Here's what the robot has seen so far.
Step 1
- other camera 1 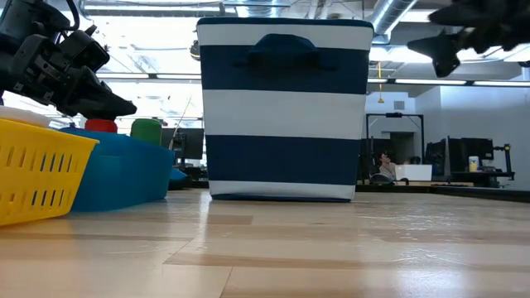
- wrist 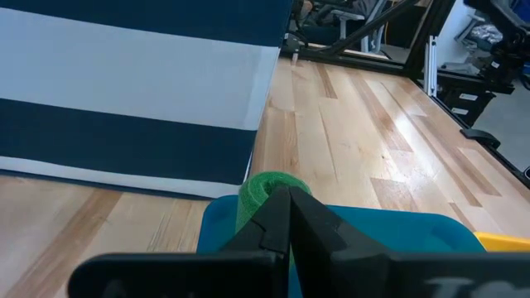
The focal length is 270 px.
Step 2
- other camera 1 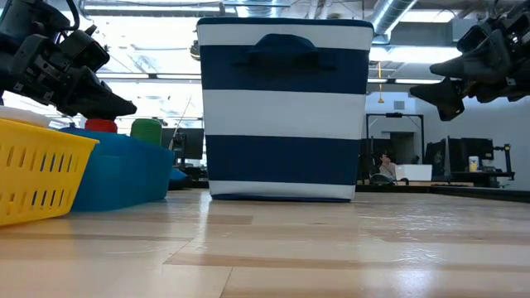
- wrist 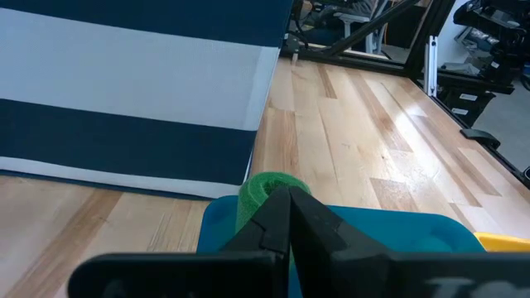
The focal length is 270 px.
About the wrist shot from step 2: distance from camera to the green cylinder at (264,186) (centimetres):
14
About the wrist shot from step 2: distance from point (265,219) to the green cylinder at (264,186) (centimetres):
7
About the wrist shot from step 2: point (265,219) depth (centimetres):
7
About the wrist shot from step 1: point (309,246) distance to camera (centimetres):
7
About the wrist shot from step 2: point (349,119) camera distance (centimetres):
45
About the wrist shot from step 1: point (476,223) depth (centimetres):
29
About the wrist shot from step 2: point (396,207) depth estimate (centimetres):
30
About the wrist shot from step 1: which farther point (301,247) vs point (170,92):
point (170,92)
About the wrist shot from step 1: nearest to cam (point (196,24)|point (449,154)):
point (196,24)
